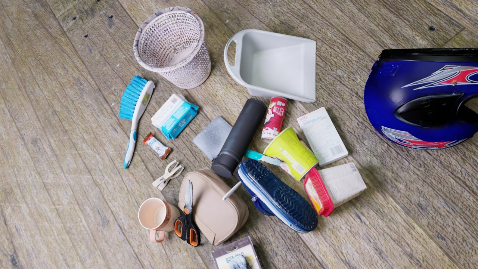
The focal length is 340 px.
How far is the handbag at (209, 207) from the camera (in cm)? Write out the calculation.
Opposite edges: (185, 175), (236, 232)
Real span: about 21.1 cm
Span in pixels = sqrt((236 - 185)^2 + (232 - 175)^2) = 76 px
Depth = focal length * real span / span in pixels = 340 * 21.1 / 76 = 94.4 cm
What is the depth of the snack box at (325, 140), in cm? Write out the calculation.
Opposite edges: (310, 112), (335, 161)
Real span: about 15.6 cm
Span in pixels = sqrt((335 - 310)^2 + (161 - 112)^2) = 55 px
Depth = focal length * real span / span in pixels = 340 * 15.6 / 55 = 96.4 cm
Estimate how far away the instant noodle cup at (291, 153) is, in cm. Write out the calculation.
Opposite edges: (275, 137), (308, 172)
Real span: about 12.9 cm
Span in pixels = sqrt((308 - 275)^2 + (172 - 137)^2) = 48 px
Depth = focal length * real span / span in pixels = 340 * 12.9 / 48 = 91.4 cm
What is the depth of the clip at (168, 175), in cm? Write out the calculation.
Opposite edges: (178, 162), (154, 187)
Real span: about 10.5 cm
Span in pixels = sqrt((178 - 154)^2 + (187 - 162)^2) = 35 px
Depth = focal length * real span / span in pixels = 340 * 10.5 / 35 = 102.0 cm
